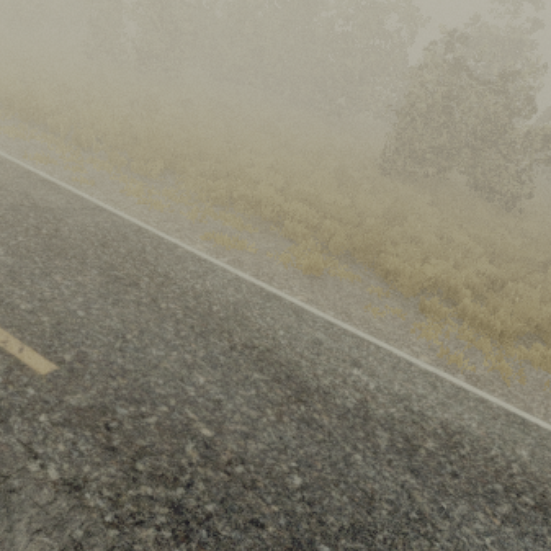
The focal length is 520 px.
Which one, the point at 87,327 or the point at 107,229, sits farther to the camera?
the point at 107,229

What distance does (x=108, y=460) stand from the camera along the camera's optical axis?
414cm

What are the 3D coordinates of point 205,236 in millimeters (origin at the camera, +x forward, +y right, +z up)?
(8999, -1228, 697)

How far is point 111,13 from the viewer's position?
70.5ft

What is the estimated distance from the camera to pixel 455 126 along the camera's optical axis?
54.0ft

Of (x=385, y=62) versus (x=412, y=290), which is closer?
(x=412, y=290)

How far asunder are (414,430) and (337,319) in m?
2.24

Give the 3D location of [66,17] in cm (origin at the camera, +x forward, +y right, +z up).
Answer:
(2634, -1098, 1357)

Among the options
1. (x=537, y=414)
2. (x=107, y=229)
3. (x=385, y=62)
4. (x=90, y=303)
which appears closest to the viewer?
(x=90, y=303)

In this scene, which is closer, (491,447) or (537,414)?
(491,447)

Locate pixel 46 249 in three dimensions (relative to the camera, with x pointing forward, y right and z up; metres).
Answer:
(6.80, -3.03, 0.36)

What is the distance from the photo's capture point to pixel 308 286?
8554mm

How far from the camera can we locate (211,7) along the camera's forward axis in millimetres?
24811

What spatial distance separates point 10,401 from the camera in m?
4.37

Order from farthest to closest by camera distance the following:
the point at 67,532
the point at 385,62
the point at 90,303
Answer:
the point at 385,62 → the point at 90,303 → the point at 67,532

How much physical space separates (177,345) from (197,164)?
7611 millimetres

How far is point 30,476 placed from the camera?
3826 mm

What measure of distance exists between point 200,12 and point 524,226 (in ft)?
60.3

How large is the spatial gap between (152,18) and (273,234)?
52.6 feet

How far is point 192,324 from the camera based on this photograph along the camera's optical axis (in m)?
6.19

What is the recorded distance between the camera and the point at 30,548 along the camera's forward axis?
339cm

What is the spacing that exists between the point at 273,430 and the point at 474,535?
1.87m

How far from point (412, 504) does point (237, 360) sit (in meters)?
2.22
